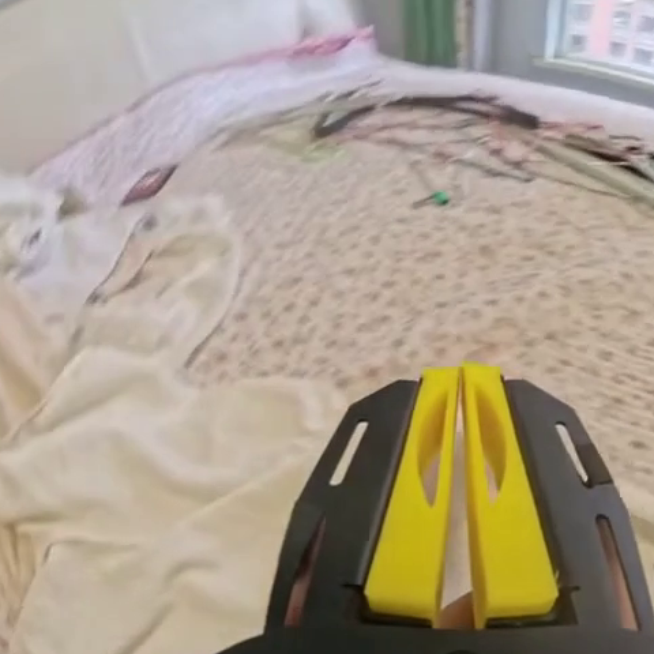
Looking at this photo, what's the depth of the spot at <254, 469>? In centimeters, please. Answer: 27.5cm
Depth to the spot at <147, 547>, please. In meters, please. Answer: 0.247m
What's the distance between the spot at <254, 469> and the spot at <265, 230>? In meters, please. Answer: 0.352m
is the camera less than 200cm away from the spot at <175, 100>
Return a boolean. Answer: true
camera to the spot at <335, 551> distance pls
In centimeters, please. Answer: 6.5cm
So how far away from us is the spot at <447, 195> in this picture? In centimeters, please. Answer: 53.2cm
